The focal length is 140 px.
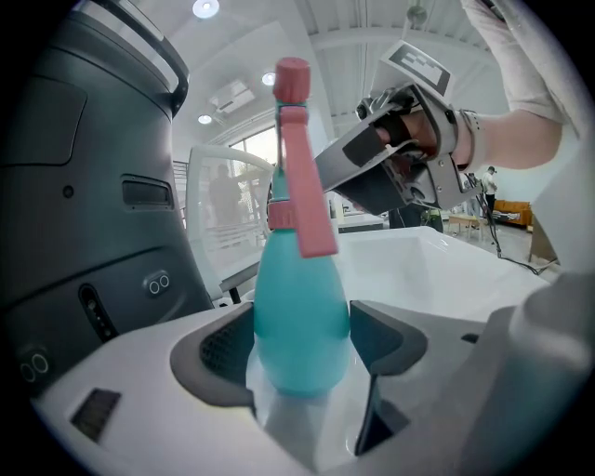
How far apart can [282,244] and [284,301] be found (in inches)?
1.50

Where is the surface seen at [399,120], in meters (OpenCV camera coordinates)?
(0.078, -0.091, 0.077)

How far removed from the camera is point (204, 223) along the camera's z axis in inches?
17.59

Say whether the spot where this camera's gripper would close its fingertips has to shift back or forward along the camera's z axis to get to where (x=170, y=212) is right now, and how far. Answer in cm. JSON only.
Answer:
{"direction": "forward", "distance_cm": 12.1}

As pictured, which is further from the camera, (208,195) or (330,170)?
(208,195)

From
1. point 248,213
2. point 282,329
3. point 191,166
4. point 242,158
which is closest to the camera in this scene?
point 282,329

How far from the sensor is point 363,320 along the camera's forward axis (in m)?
0.086

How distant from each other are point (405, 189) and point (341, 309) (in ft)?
0.487

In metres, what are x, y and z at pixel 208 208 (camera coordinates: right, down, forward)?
(-0.327, -0.101, 0.453)

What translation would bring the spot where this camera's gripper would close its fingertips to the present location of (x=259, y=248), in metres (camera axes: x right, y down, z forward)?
(-0.206, 0.007, 0.580)

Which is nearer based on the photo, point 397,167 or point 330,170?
point 330,170

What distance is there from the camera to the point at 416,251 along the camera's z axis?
40.2 centimetres

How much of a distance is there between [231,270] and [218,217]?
209mm

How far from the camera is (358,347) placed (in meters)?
0.089

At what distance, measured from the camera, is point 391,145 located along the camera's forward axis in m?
0.084

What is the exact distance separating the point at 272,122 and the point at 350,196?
21.258ft

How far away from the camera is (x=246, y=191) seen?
0.603m

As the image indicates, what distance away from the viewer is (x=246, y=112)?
410.7cm

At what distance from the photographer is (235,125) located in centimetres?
431.5

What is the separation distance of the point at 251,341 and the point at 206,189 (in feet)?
1.653

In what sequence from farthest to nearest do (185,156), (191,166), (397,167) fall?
(185,156), (191,166), (397,167)

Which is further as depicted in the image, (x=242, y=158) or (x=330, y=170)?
(x=242, y=158)

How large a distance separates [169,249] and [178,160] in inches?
251.72

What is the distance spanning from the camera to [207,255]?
0.451 meters

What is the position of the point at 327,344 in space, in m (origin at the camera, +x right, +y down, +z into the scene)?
(0.021, 0.079, 0.087)

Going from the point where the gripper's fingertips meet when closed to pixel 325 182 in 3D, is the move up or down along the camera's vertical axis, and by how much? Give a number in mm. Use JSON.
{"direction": "up", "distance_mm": 92}

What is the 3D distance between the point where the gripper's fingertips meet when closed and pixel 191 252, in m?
0.347
